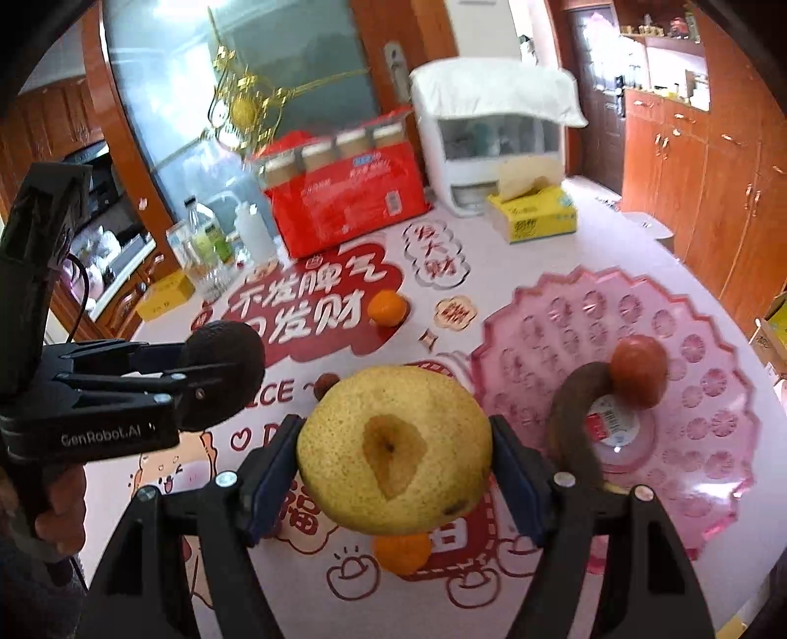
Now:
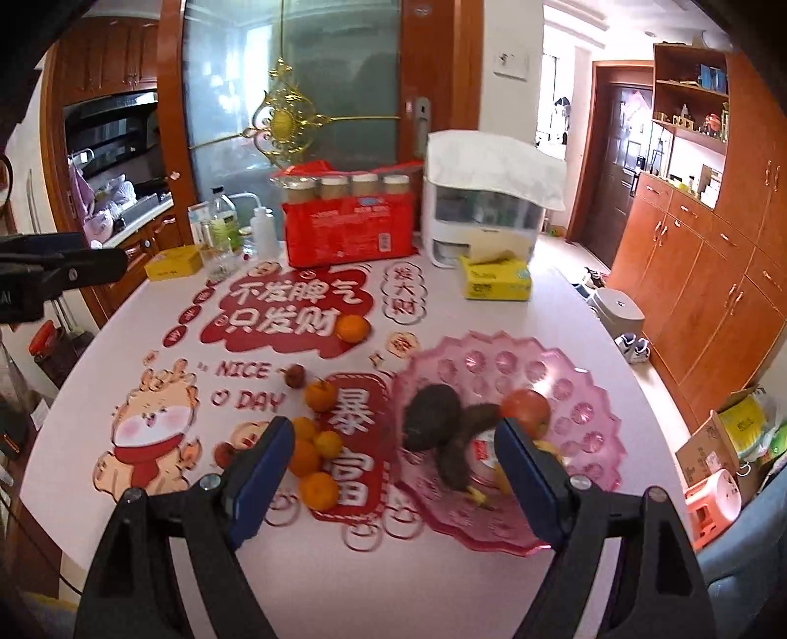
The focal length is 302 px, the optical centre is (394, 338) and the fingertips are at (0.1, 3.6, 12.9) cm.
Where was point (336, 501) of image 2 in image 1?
[429, 551]
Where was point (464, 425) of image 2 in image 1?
[573, 398]
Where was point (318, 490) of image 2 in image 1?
[402, 545]
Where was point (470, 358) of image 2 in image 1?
[553, 309]
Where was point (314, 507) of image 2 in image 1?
[400, 567]
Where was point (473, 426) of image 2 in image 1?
[586, 396]
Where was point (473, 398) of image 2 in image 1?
[568, 361]
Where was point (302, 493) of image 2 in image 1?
[379, 553]
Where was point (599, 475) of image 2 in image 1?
[734, 422]
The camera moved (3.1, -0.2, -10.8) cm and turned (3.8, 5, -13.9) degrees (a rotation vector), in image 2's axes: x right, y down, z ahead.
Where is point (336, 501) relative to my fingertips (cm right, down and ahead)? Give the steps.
Match in image 1: (429, 551)
Lens distortion: too large to triangulate
Estimated depth ≈ 26.8 cm
Right of the camera ≈ -5.8 cm
Down from the camera ≈ 16.4 cm
Offset = (right, down, depth) - fingertips = (-5.8, 16.4, 26.8) - (0.1, 3.6, 12.9) = (-5.9, 12.8, 13.9) cm
Between the fingers? no
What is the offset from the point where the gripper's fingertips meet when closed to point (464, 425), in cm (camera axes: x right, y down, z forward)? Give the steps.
Match in image 1: (573, 398)
Lens distortion: too large to triangulate
Estimated depth ≈ 31.5 cm
Right of the camera ≈ 7.6 cm
Down from the camera ≈ 9.5 cm
Offset = (right, down, depth) - fingertips = (7.6, 9.5, 31.5) - (0.1, 3.6, 12.9) = (7.5, 5.9, 18.6) cm
Between the fingers? no
